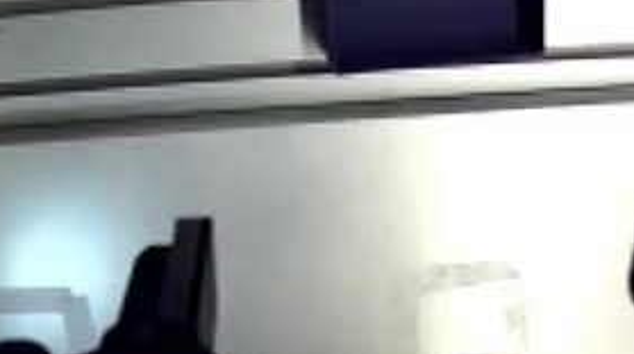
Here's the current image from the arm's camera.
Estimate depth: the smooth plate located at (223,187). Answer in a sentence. Its depth is about 53.2 cm.
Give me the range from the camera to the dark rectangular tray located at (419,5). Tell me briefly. Roughly 49.6 cm.
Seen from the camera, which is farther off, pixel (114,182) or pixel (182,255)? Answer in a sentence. It would be pixel (114,182).
